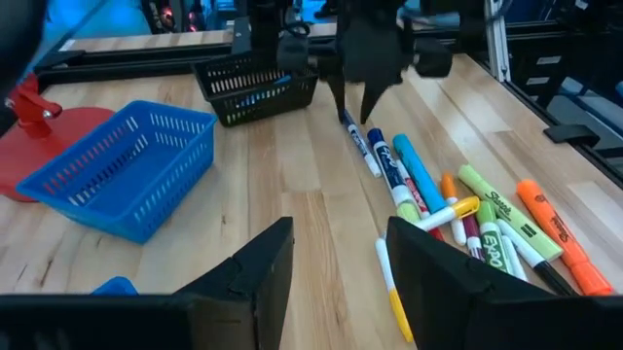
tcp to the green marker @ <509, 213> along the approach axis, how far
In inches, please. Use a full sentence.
The fingertips would draw level with the green marker @ <509, 213> after a forward move of 6.7 in.
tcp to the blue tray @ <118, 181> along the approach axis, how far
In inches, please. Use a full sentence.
The fingertips would draw level with the blue tray @ <118, 181> after a forward move of 8.9 in.
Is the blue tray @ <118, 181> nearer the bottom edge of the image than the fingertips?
No.
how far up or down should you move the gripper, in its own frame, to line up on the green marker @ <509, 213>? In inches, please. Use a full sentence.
For the arm to point straight at the green marker @ <509, 213>, its up/down shift in the tool frame is 3.0 in down.
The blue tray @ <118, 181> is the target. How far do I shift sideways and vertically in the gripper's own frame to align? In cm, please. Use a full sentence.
In the gripper frame, pointing the fingers straight at the blue tray @ <118, 181> calls for a shift of 22.7 cm to the left and 6.6 cm down.
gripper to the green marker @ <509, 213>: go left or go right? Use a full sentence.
The side of the gripper that the green marker @ <509, 213> is on is the right.
